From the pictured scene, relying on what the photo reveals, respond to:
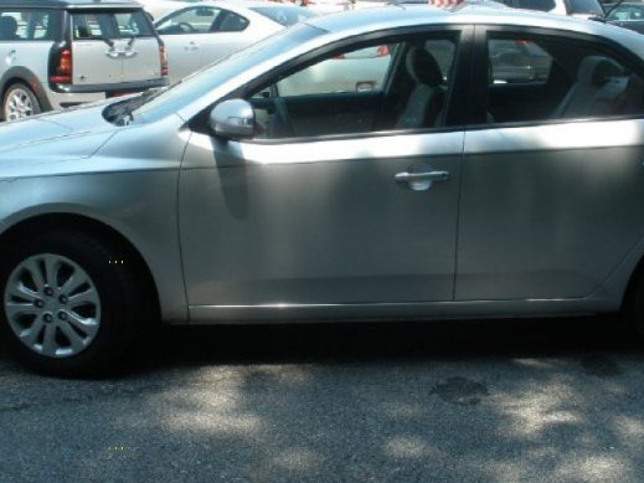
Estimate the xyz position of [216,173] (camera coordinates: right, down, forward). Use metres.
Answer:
(-0.48, -0.31, 5.11)

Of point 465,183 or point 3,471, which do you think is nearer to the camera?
point 3,471

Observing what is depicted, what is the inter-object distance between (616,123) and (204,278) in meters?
2.07

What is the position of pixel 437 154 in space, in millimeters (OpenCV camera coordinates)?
(532, -400, 5174)

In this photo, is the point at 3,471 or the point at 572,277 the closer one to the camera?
the point at 3,471

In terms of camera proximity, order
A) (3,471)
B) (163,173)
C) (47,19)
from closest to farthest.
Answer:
(3,471)
(163,173)
(47,19)

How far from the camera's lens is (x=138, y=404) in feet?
16.4

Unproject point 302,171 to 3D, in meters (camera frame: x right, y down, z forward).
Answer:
(-0.09, -0.32, 5.13)

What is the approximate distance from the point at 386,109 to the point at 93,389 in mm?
1916

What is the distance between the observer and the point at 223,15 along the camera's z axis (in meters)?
17.8

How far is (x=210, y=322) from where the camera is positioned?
17.4 feet

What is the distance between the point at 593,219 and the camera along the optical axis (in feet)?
17.3

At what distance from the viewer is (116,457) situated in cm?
444

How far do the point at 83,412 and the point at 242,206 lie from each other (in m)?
1.13

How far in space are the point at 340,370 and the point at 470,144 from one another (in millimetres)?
1249

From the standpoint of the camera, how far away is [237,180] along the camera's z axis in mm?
5117

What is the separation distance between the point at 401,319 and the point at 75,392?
5.01ft

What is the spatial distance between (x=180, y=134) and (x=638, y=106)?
2187 millimetres

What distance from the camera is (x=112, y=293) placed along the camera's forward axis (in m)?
5.12

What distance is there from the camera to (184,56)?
17.1 m

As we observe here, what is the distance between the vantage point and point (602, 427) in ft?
15.6

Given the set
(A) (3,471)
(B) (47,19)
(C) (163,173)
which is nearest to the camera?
(A) (3,471)

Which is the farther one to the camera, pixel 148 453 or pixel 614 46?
pixel 614 46
